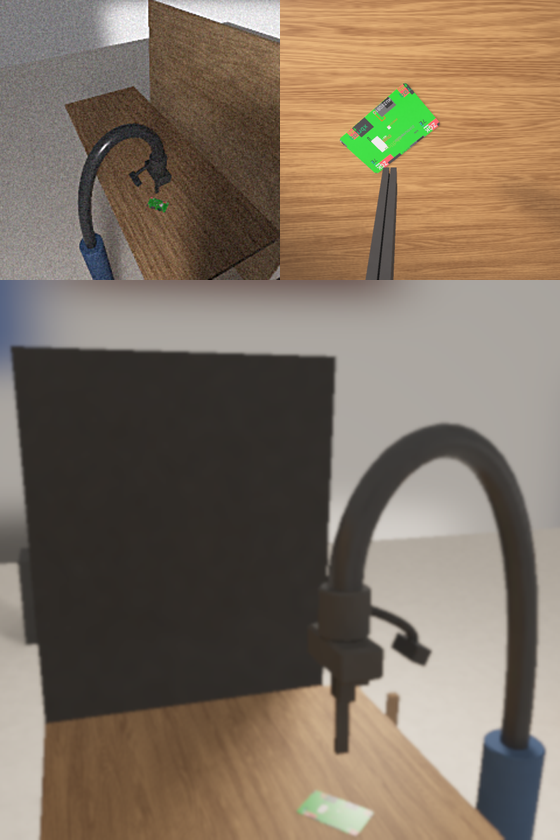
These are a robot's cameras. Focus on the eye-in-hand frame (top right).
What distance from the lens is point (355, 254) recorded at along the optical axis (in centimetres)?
28.6

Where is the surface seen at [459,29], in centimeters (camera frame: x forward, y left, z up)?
(19.1, -3.3, 9.2)

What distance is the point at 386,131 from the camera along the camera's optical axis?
0.220 m

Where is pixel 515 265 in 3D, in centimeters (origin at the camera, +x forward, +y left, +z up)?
(33.0, -13.4, -17.7)

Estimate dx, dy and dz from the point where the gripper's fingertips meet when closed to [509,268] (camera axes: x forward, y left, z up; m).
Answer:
(0.190, -0.144, -0.157)

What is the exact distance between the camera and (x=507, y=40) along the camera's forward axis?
0.199 metres

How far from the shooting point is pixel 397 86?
20.4 cm

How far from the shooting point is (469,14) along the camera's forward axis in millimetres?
187

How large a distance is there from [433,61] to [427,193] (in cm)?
14.3

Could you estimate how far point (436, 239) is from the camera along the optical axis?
0.956 ft

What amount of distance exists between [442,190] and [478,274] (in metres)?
0.163

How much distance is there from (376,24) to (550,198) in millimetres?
270

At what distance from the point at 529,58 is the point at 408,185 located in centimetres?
16.9

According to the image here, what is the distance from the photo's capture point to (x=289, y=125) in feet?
0.676

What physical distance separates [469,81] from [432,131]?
2.29 inches

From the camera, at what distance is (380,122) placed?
21.5 centimetres

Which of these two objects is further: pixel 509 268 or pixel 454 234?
pixel 509 268

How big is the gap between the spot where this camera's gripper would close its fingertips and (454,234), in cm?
18.8

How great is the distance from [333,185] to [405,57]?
0.151 metres

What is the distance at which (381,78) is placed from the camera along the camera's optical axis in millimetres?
199

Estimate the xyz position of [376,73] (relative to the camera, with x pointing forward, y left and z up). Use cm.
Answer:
(19.7, 3.8, 5.8)
